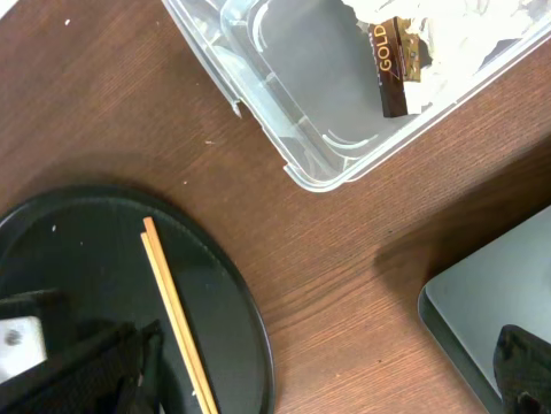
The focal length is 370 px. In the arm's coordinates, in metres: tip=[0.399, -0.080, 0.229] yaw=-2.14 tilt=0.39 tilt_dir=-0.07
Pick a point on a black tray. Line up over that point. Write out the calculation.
Black tray: pixel (62, 245)
Spot straight below the gripper: (368, 224)
Error right in the picture ≈ -0.316 m
Error up in the picture ≈ -0.033 m
Picture right, in the arm's axes = (cos(yaw), sin(yaw)) = (cos(-2.14), sin(-2.14)) = (-0.539, -0.842)
Picture up, in the arm's axes = (-sin(yaw), cos(yaw)) = (0.842, -0.539)
Move = error right × picture right + error up × picture up = -0.316 × (-0.539, -0.842) + (-0.033) × (0.842, -0.539) = (0.143, 0.284) m
New position = tip + move = (0.399, -0.080) + (0.143, 0.284) = (0.542, 0.204) m
Length of the move = √(0.143² + 0.284²) = 0.318 m
Already lined up (within 0.02 m)? 0.318 ≥ 0.02, so no
